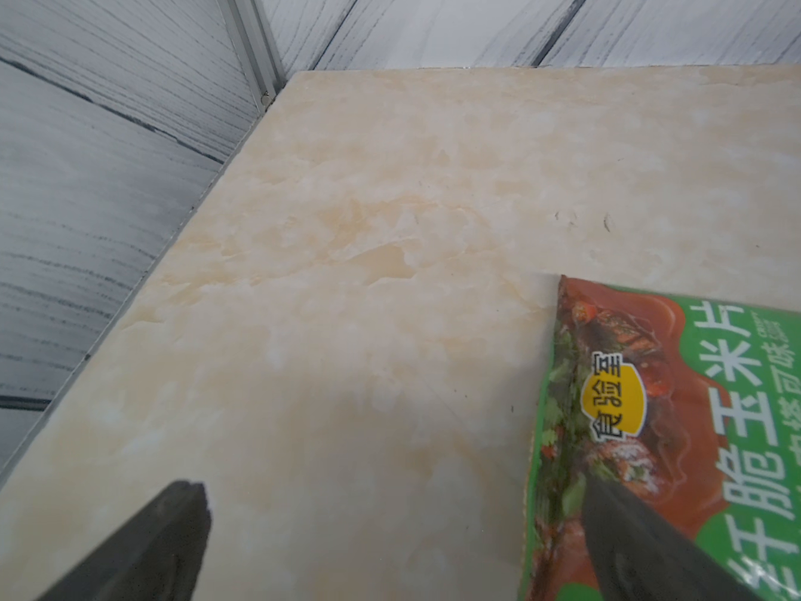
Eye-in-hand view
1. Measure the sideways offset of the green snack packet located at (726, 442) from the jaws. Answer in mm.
Right 109 mm
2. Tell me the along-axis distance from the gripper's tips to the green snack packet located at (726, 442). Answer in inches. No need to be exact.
1 in
